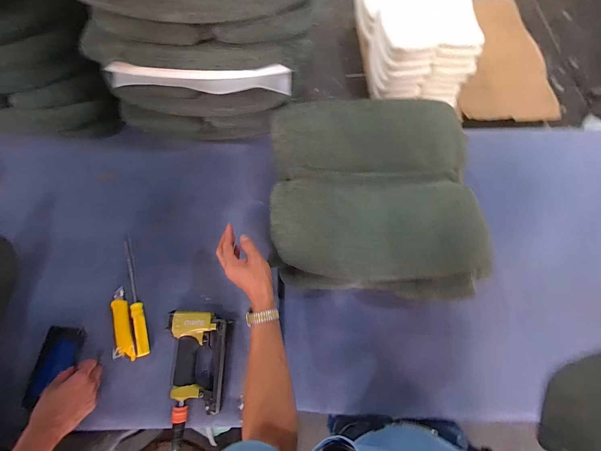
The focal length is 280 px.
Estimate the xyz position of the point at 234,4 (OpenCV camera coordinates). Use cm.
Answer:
(-11.4, -38.4, 48.3)

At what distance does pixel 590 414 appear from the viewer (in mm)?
316

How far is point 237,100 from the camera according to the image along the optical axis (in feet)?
2.12

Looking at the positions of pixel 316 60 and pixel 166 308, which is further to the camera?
pixel 316 60

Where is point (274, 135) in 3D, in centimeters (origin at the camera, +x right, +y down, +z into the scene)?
(-6.0, -20.6, 63.5)

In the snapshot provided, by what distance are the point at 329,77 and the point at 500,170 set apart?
5.458 feet

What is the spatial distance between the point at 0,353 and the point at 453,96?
2.08 metres

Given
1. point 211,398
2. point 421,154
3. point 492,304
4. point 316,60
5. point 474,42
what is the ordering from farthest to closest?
point 316,60
point 474,42
point 492,304
point 421,154
point 211,398

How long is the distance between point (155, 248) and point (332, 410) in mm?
575

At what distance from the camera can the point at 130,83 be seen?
579mm

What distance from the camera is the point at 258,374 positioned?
1.462 feet

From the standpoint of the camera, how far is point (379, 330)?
26.15 inches

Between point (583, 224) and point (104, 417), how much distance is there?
130.1 cm

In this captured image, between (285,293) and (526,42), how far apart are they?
2169 mm

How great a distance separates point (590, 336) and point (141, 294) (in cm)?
109.8

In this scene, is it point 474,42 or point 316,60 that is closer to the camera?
point 474,42

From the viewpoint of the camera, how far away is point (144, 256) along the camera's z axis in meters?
0.69

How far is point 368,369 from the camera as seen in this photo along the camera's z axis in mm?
642

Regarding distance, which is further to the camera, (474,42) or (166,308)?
(474,42)

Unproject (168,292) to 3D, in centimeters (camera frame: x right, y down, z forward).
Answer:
(-32.4, 16.5, 68.3)

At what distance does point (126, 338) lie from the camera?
24.68 inches

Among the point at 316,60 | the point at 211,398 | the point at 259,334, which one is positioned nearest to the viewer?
the point at 259,334

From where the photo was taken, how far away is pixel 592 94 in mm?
1814
